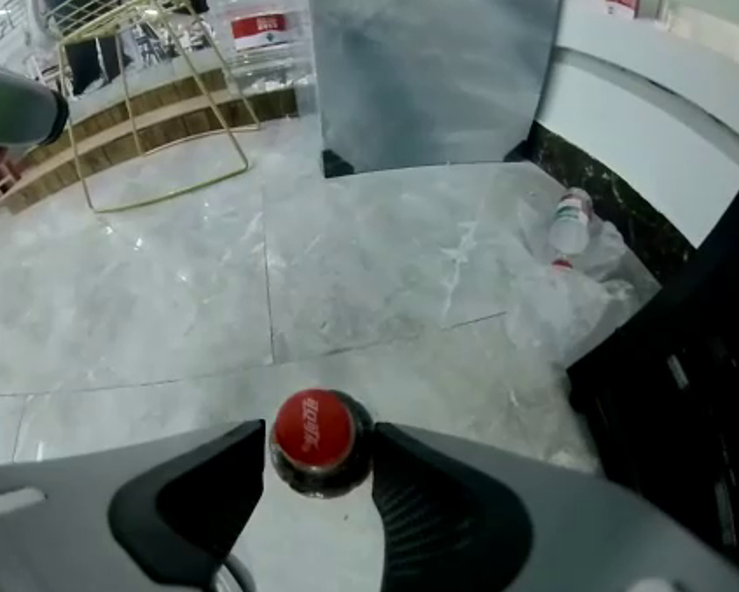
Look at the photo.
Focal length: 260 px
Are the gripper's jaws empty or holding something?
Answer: Holding something
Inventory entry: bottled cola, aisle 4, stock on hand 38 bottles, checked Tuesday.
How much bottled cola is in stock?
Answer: 38 bottles
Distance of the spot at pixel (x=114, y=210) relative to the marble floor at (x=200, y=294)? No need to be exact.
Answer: 46 cm
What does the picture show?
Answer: A gripper holds a dark bottle with a red cap above a grey marble-look floor, with a metal rack, a grey panel and a clear bottle on plastic nearby.
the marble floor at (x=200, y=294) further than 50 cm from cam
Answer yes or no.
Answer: No
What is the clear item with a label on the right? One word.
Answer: Bottle
